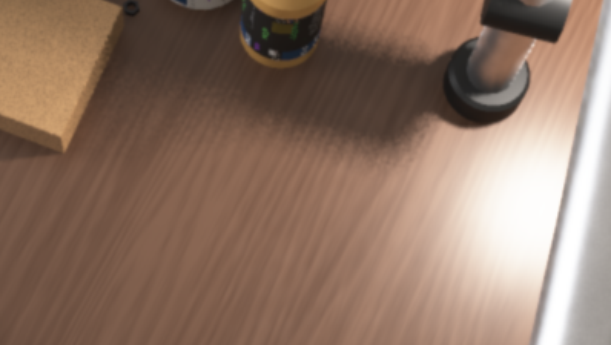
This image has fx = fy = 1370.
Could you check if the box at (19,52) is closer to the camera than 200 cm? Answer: yep
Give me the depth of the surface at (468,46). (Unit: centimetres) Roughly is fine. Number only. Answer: 117
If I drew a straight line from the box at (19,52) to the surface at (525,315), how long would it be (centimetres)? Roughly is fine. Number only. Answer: 47
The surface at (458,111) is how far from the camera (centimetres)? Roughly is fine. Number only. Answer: 118
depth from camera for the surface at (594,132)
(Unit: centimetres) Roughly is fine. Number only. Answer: 58
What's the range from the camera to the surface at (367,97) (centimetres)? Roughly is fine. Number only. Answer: 118
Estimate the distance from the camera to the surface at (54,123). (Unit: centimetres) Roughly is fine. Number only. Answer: 111
